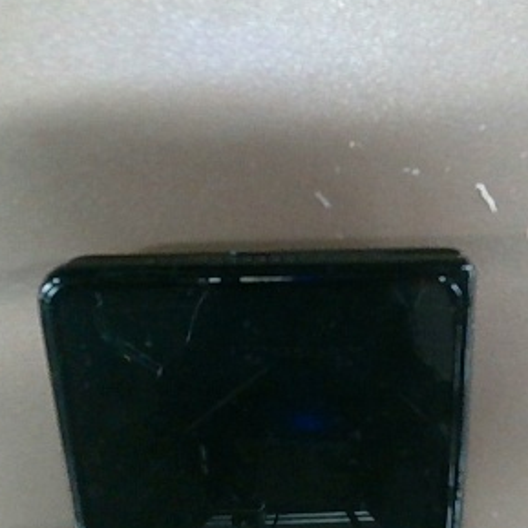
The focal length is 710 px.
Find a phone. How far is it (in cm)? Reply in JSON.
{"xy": [260, 406], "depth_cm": 12.3}
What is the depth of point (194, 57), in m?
0.118
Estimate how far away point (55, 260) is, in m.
0.128
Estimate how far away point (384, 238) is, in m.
0.129
